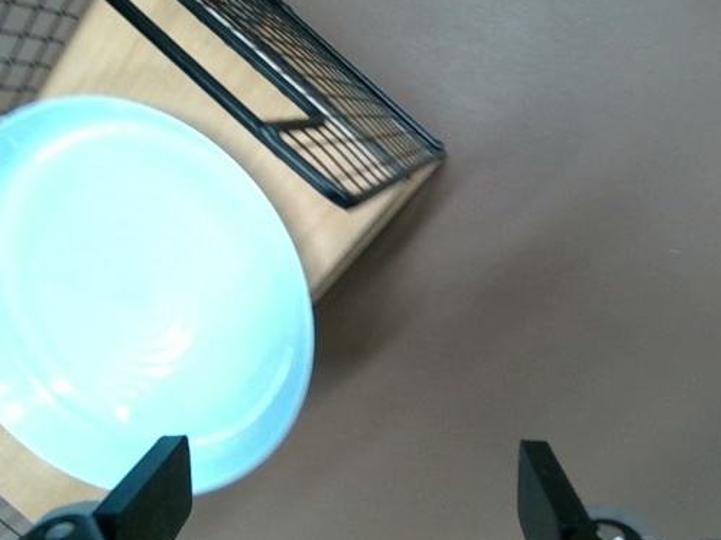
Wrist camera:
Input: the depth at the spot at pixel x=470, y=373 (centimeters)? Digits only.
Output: 41.8
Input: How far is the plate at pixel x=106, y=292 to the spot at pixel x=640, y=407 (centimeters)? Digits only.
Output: 35.6
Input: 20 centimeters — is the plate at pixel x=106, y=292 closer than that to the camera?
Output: No
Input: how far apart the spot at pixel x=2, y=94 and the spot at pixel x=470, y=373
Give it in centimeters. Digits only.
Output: 42.1
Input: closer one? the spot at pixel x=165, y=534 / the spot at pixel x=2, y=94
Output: spot at pixel x=165, y=534
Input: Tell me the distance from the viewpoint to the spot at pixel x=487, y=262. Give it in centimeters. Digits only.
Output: 39.2
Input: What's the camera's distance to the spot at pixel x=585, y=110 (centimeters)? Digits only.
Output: 35.0
